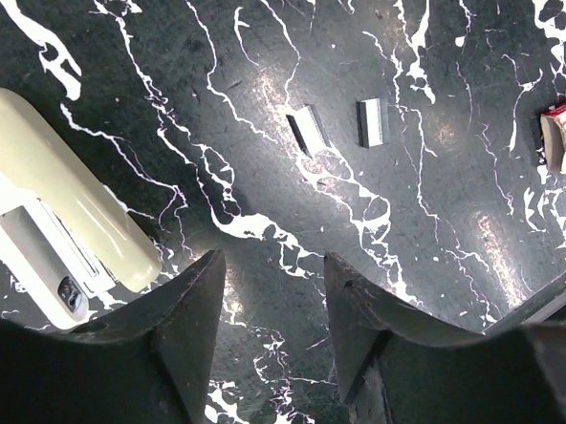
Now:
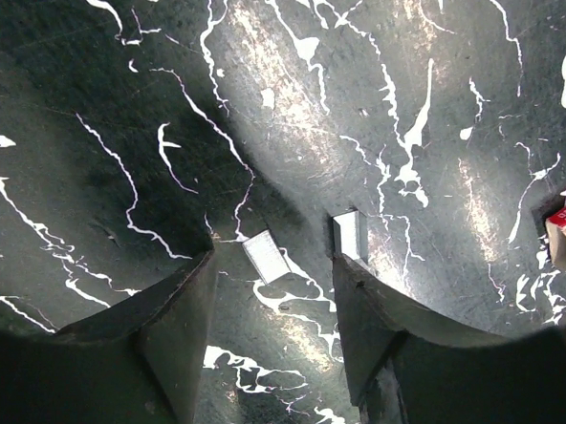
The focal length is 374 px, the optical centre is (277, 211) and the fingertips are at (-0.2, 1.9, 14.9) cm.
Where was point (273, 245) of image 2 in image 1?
[313, 120]
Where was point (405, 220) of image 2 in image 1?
[418, 113]
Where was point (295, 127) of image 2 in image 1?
[330, 20]
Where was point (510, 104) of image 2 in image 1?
[492, 20]
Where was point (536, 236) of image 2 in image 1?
[534, 148]
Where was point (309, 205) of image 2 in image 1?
[340, 88]
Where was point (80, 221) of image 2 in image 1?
[175, 77]
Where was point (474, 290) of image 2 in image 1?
[485, 197]
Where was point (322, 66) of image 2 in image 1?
out of view
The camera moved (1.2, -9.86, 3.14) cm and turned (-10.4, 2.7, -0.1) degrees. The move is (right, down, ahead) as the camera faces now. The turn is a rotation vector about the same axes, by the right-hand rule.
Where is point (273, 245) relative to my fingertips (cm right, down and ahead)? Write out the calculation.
In image 1: (313, 120)
Lens distortion: small
With the camera's turn undone = (313, 120) rotated by (10.4, -2.7, 0.1) degrees = (297, 44)
Disparity in y = 44 - 245 = -201 px
Pixels from centre = 44 - 211 = -167 px
Depth = (focal length * move down - pixels from centre * move ahead) / disparity = (374 * (-9.86) - (-167) * 3.14) / (-201) = (-3687.64 - (-524.38)) / (-201) = -3163.26 / (-201) = 15.7 cm
Right of the camera = (x - centre x) * depth / focal length = (273 - 277) * 15.7 / 374 = -0.2 cm
Down from the camera = (y - centre y) * depth / focal length = (245 - 211) * 15.7 / 374 = 1.4 cm
From the fingertips = (right, down, depth) - fingertips = (-0.2, 1.4, 15.7) - (-0.2, 1.9, 14.9) = (0.0, -0.5, 0.8) cm
Would closing now pinch that exact spot? maybe
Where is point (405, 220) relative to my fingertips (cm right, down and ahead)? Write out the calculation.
In image 1: (418, 113)
Lens distortion: small
With the camera's turn undone = (418, 113) rotated by (10.4, -2.7, 0.1) degrees = (407, 39)
Disparity in y = 39 - 220 = -181 px
Pixels from centre = 39 - 211 = -172 px
Depth = (focal length * move down - pixels from centre * move ahead) / disparity = (374 * (-9.86) - (-172) * 3.14) / (-181) = (-3687.64 - (-540.08)) / (-181) = -3147.56 / (-181) = 17.4 cm
Right of the camera = (x - centre x) * depth / focal length = (405 - 277) * 17.4 / 374 = 6.0 cm
Down from the camera = (y - centre y) * depth / focal length = (220 - 211) * 17.4 / 374 = 0.4 cm
From the fingertips = (right, down, depth) - fingertips = (6.0, 0.4, 17.4) - (-0.2, 1.9, 14.9) = (6.2, -1.5, 2.5) cm
Would closing now pinch that exact spot? no
